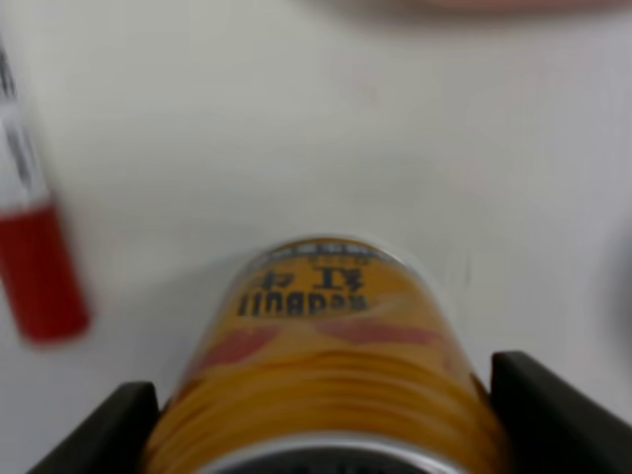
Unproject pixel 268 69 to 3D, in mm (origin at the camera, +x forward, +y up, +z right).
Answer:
(158, 43, -12)

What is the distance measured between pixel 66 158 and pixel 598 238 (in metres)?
0.147

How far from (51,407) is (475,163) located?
0.495 ft

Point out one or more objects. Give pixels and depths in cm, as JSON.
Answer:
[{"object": "blurry red-and-white marker", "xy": [35, 267], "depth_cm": 16.5}]

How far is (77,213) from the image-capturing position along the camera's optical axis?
17.4 centimetres

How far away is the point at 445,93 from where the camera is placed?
15.5cm

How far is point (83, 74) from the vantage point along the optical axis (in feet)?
0.535

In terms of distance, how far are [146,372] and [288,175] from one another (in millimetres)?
78

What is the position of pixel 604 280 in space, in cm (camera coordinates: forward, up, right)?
(16.4, -1.3, 7.9)

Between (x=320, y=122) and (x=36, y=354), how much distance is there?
0.115 meters

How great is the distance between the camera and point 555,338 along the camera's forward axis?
6.70 inches

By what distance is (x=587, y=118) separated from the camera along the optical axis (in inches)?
6.03

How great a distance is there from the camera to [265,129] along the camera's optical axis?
0.162 metres

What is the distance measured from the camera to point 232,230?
6.73 inches

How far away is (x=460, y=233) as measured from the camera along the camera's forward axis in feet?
0.539
